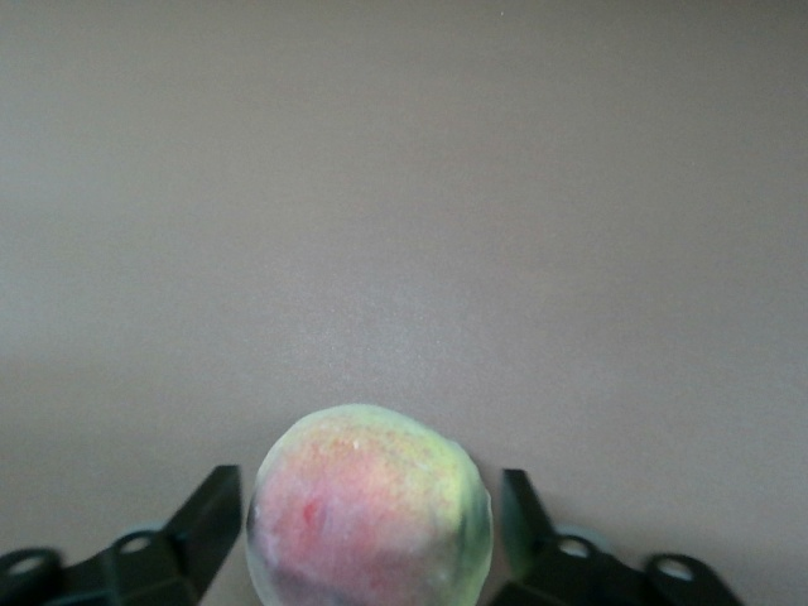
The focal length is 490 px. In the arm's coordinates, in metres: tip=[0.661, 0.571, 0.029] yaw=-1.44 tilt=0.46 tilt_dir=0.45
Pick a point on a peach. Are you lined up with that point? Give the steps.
Peach: pixel (368, 511)
Where the gripper would land: (375, 482)
Gap right in the image ≈ 0.005 m
Gap up in the image ≈ -0.007 m
Image right, in the arm's axes = (cos(yaw), sin(yaw)) = (cos(-1.44), sin(-1.44)) = (0.130, -0.991)
Image up, in the arm's axes = (-sin(yaw), cos(yaw)) = (0.991, 0.130)
Move = gap right · image right + gap up · image up = 0.005 · (0.130, -0.991) + (-0.007) · (0.991, 0.130) = (-0.006, -0.006) m
New position = tip + move = (0.661, 0.571) + (-0.006, -0.006) = (0.655, 0.565) m
Length of the move = √((-0.006)² + (-0.006)²) = 0.008 m
Lined up (within 0.02 m)? 0.008 < 0.02, so yes
